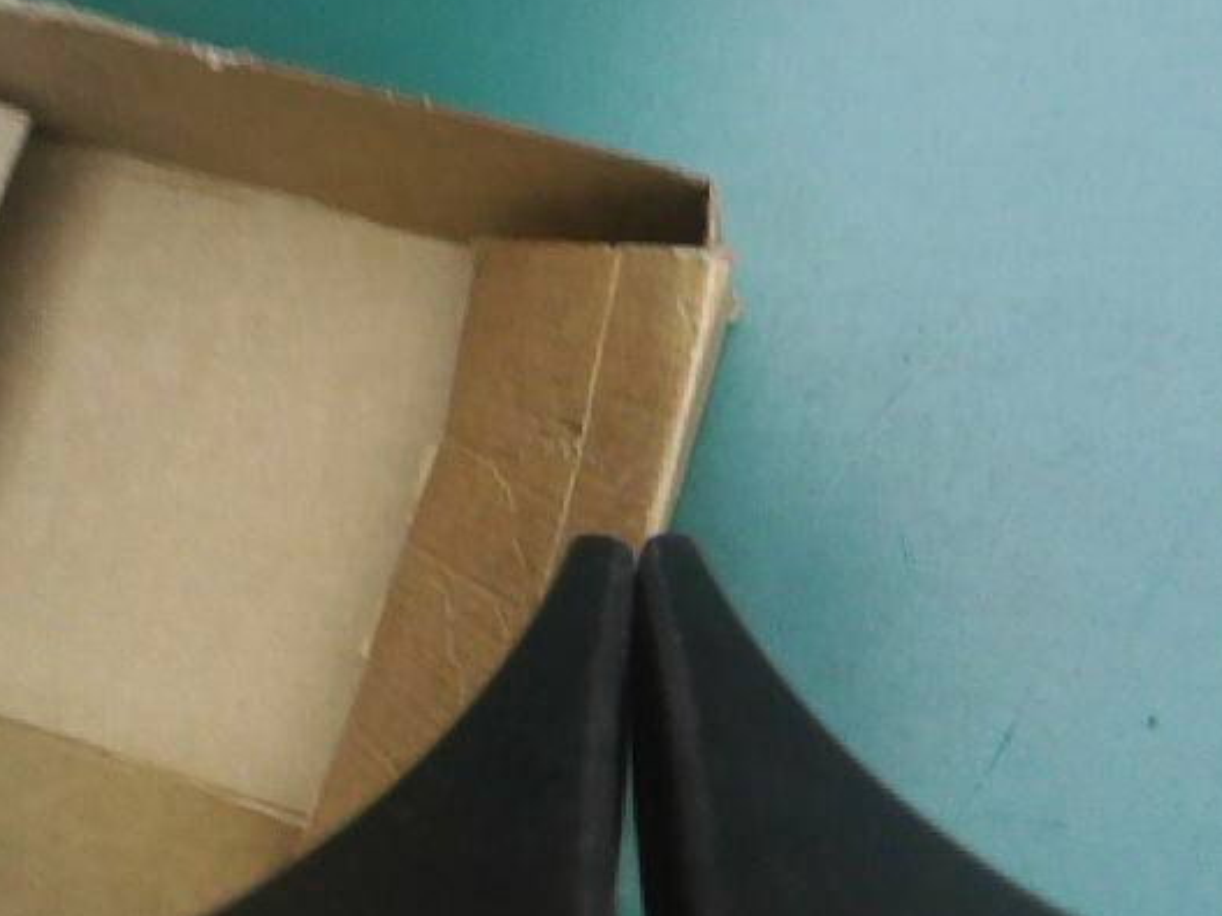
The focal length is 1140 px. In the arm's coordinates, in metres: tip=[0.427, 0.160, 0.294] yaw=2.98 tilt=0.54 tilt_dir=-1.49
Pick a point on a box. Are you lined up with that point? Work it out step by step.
Box: pixel (321, 346)
Spot straight below the gripper: (724, 547)
Gap right in the picture: about -0.125 m
Gap up in the picture: about 0.059 m
Picture right, in the arm's axes = (cos(yaw), sin(yaw)) = (cos(2.98), sin(2.98)) = (-0.987, 0.161)
Picture up, in the arm's axes = (-sin(yaw), cos(yaw)) = (-0.161, -0.987)
Move = gap right * picture right + gap up * picture up = -0.125 * (-0.987, 0.161) + 0.059 * (-0.161, -0.987) = (0.114, -0.078) m
Target = tip + move = (0.427, 0.160) + (0.114, -0.078) = (0.541, 0.082) m
Length of the move = sqrt(0.114^2 + (-0.078)^2) = 0.138 m
Lined up (within 0.02 m)? 0.138 >= 0.02, so no
